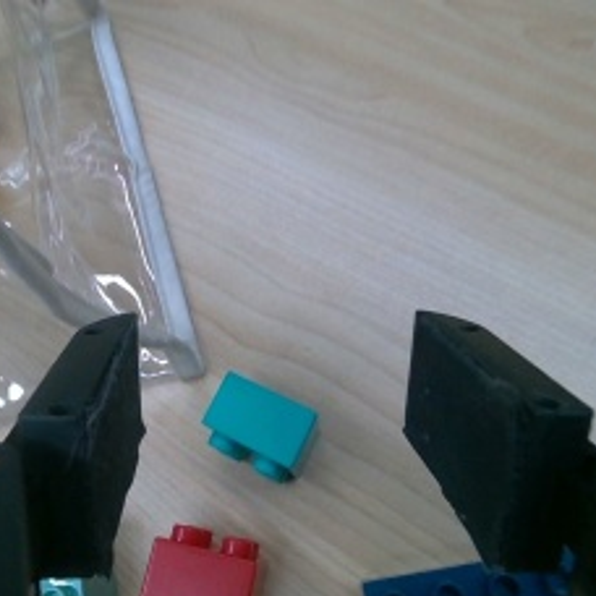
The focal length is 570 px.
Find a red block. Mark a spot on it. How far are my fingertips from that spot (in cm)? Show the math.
Where the fingertips would meet: pixel (271, 347), depth: about 11.2 cm
Red block: pixel (197, 581), depth: about 16.1 cm
Ahead = object depth - fingertip depth = 16.1 - 11.2 = 4.9 cm
Right of the fingertips: about -1.7 cm
Down from the fingertips: about 7.0 cm
Straight-line distance = sqrt(ahead^2 + right^2 + down^2) = sqrt(4.9^2 + (-1.7)^2 + 7.0^2) = 8.7 cm
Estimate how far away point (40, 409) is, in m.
0.07
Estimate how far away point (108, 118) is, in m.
0.27
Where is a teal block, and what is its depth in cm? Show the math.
Position in the image: (260, 424)
Edge pixels: (210, 406), (309, 452)
Apparent size = sqrt((309 - 210)^2 + (452 - 406)^2) = 109 px
Real size: about 3.4 cm
Distance from the camera = focal length * real size / apparent size = 570 * 3.4 / 109 = 17.8 cm
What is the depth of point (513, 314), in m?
0.20
